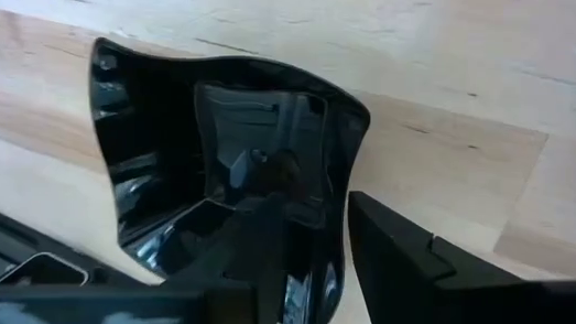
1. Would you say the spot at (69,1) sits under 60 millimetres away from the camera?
no
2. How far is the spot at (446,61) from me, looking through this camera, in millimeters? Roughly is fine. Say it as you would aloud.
ninety-nine millimetres
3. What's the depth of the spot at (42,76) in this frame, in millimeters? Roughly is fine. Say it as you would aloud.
one hundred seventy-two millimetres
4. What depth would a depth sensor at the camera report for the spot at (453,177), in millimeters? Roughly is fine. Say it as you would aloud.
one hundred twelve millimetres
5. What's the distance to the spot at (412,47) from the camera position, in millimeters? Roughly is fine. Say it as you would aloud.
one hundred one millimetres
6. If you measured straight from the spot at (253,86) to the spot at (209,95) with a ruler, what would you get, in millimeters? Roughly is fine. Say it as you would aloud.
seventeen millimetres
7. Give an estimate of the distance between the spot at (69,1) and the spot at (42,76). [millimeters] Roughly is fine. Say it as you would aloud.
forty-seven millimetres
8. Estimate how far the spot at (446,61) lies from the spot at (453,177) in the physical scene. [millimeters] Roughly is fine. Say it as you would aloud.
thirty-seven millimetres
